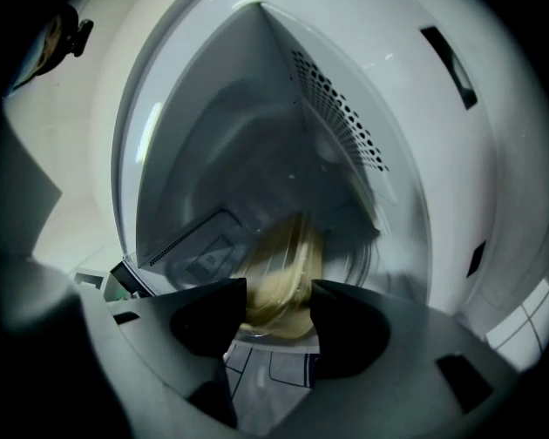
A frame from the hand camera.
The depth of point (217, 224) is 33.1 centimetres.
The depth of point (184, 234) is 23.1 centimetres.
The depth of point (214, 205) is 28.9 centimetres.
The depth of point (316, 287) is 8.2 centimetres.
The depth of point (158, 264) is 16.9 centimetres.
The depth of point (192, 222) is 24.1 centimetres.
